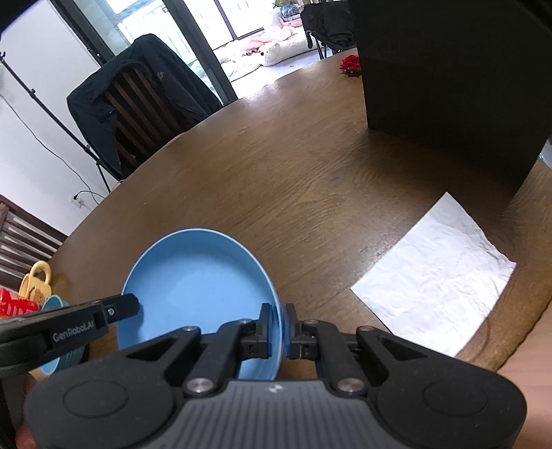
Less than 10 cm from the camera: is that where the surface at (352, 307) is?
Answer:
Nope.
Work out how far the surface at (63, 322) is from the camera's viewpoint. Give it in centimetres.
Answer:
~8.5 cm.
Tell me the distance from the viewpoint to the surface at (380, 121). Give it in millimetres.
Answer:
~322 mm.
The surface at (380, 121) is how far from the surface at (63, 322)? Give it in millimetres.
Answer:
~410 mm.
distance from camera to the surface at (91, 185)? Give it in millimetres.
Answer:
~1317 mm.
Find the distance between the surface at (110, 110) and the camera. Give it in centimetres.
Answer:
~78.6 cm.
